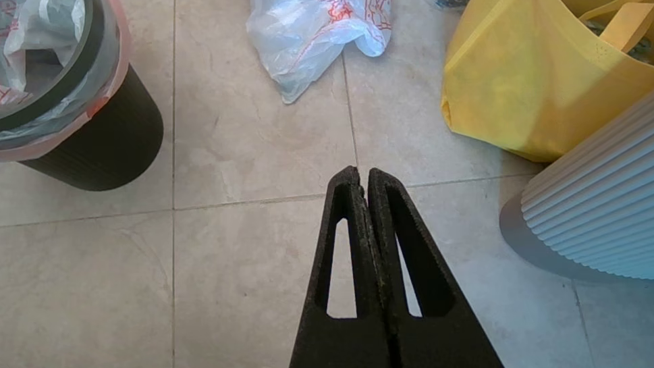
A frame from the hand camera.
more distant: point (85,310) or point (582,57): point (85,310)
point (258,267) vs point (598,93) nearer: point (598,93)
distance camera to point (159,194): 70.5 centimetres
